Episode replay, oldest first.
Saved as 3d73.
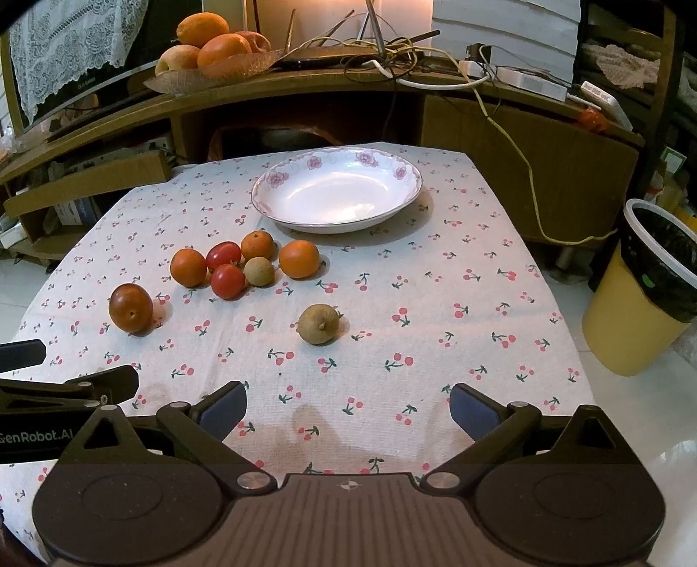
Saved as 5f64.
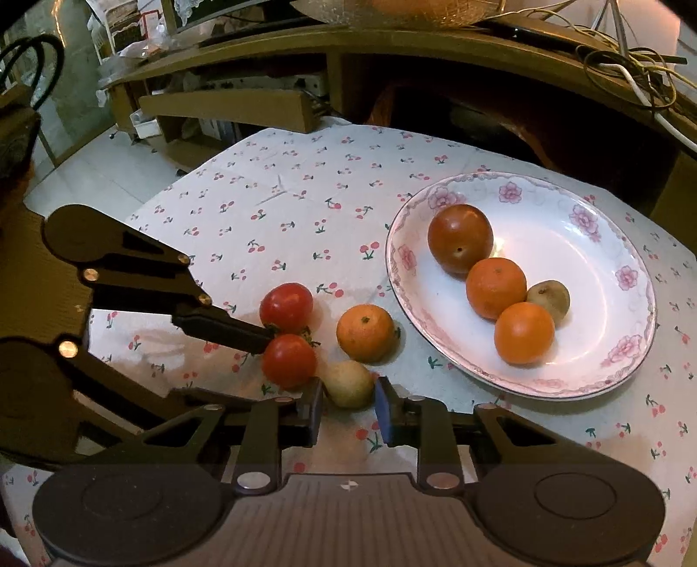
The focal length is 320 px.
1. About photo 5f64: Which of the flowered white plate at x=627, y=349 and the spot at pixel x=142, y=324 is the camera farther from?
The spot at pixel x=142, y=324.
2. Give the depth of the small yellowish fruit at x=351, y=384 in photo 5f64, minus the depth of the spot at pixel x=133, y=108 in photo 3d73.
-0.269m.
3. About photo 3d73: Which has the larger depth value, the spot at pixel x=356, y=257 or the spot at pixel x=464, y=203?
The spot at pixel x=464, y=203.
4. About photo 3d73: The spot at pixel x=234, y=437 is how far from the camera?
0.177m.
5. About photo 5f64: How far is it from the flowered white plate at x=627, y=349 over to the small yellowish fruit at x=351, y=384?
0.154m.
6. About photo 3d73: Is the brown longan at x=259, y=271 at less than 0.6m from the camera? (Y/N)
Y.
